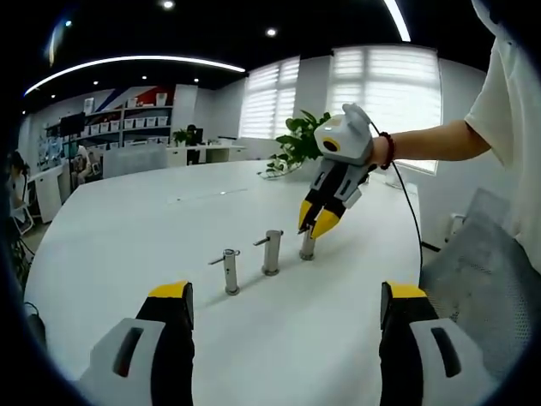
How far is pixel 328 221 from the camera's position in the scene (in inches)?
9.58

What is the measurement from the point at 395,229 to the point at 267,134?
347.5 cm

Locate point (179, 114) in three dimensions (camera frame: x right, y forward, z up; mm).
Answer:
(-2623, 4245, 2504)

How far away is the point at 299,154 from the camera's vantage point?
83.9 centimetres

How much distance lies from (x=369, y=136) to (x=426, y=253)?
2263 millimetres

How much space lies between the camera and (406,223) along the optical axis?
46.1 centimetres

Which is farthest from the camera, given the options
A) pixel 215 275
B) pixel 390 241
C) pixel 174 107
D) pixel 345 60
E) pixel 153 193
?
pixel 174 107

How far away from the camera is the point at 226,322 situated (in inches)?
6.38

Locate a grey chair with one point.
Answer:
[495, 287]

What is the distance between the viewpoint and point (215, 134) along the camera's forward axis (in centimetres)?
496.0

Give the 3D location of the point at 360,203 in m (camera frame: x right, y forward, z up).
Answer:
(0.332, 0.614, -0.001)

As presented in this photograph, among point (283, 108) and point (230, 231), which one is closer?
point (230, 231)

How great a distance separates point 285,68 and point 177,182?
348.2cm

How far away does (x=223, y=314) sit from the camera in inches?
6.77

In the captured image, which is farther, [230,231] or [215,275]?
[230,231]

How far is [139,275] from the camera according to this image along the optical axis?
19.8 cm

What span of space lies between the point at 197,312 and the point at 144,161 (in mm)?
1030

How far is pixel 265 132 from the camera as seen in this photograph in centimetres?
355.0
